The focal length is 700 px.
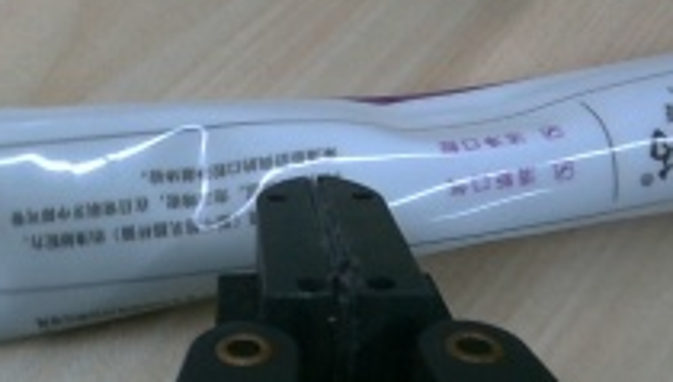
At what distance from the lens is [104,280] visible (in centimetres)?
11.2

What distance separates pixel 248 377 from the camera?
0.213 ft

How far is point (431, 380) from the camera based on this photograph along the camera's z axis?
0.222 ft

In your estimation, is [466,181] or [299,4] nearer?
[466,181]

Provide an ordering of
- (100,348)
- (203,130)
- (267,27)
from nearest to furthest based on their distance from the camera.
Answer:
1. (203,130)
2. (100,348)
3. (267,27)

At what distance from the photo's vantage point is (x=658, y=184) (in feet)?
0.409

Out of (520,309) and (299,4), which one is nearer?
(520,309)

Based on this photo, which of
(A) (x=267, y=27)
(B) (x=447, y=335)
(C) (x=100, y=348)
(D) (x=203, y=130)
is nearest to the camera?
(B) (x=447, y=335)

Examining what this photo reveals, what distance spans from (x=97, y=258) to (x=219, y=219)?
2.6 cm

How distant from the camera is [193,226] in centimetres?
9.4

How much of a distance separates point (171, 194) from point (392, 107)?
0.137 ft

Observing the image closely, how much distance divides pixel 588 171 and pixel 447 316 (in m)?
0.056

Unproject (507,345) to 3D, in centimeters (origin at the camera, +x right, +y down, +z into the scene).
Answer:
(1.7, 1.5, 7.2)

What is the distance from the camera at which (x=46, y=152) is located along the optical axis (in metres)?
0.091

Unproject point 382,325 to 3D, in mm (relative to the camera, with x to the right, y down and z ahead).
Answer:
(5, 14, 76)

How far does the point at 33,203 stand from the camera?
0.296 feet

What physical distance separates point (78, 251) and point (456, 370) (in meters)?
0.060

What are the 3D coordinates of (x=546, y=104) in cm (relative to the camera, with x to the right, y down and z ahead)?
(3.7, -1.5, 12.8)

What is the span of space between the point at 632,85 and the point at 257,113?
7.0cm

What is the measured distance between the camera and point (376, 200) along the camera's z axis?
0.306 feet

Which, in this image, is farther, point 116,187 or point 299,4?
point 299,4

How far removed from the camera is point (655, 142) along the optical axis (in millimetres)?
123
